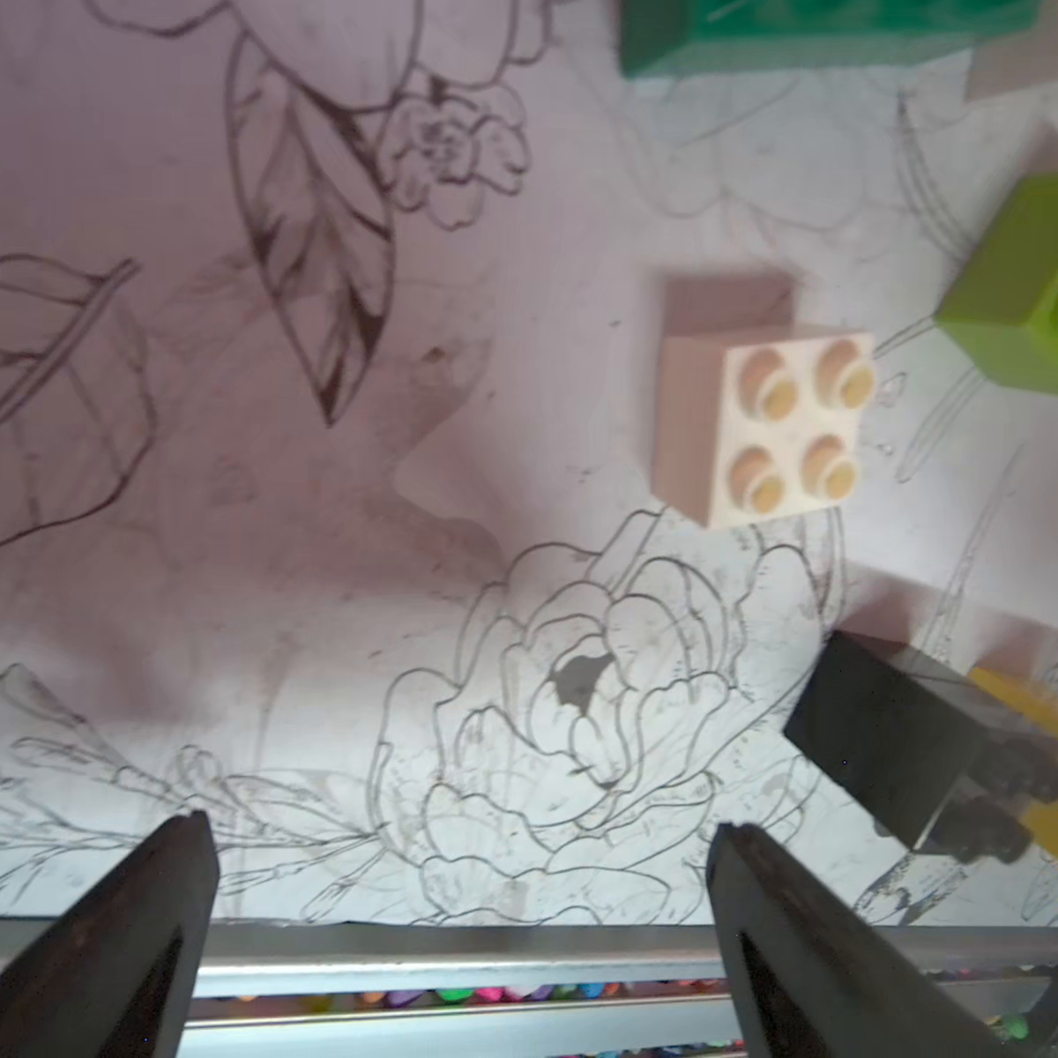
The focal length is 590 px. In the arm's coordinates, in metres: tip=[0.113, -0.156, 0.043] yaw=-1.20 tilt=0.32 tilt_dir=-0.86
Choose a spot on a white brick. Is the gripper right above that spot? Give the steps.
White brick: at (766, 425)
Spot straight below the gripper: (417, 703)
Error right in the picture ≈ 0.060 m
Error up in the picture ≈ 0.058 m
Picture right, in the arm's axes = (cos(yaw), sin(yaw)) = (cos(-1.20), sin(-1.20)) = (0.362, -0.932)
Picture up, in the arm's axes = (-sin(yaw), cos(yaw)) = (0.932, 0.362)
Move = error right × picture right + error up × picture up = 0.060 × (0.362, -0.932) + 0.058 × (0.932, 0.362) = (0.076, -0.035) m
Target = tip + move = (0.113, -0.156) + (0.076, -0.035) = (0.189, -0.191) m
Distance to move = √(0.076² + (-0.035)²) = 0.084 m
Lined up (within 0.02 m)? 0.084 ≥ 0.02, so no
